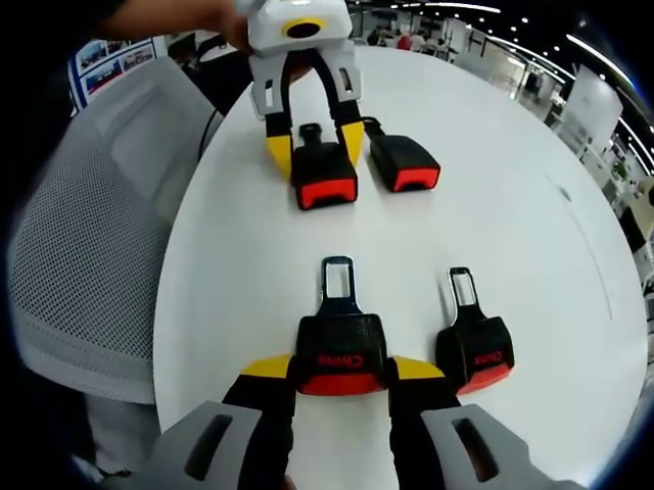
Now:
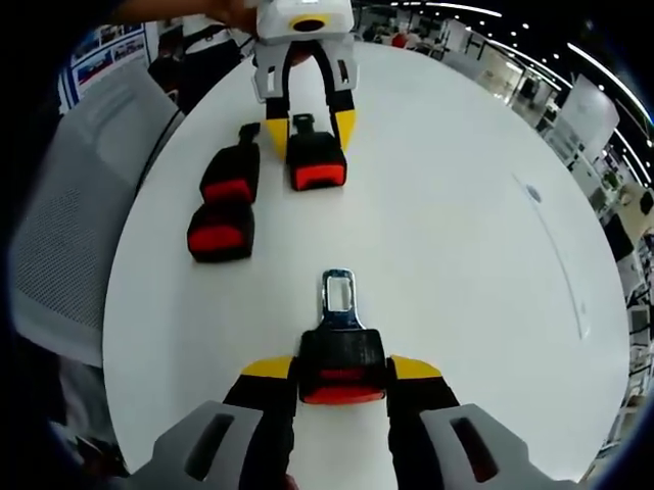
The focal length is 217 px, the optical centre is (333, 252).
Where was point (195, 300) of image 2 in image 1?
[302, 312]
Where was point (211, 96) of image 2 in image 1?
[246, 98]
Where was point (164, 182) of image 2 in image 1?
[220, 181]
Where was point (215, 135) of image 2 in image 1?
hidden
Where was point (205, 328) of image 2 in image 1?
hidden
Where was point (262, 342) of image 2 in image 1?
[392, 347]
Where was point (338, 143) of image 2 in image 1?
moved
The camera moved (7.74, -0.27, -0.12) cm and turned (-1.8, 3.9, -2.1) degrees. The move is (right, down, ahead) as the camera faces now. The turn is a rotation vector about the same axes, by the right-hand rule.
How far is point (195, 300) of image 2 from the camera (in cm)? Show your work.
Match in image 1: (302, 312)
Lens distortion: too large to triangulate
Depth by eye: about 14.5 cm
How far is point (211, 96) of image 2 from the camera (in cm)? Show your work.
Match in image 1: (246, 98)
Lens distortion: too large to triangulate
Depth by eye: about 33.8 cm
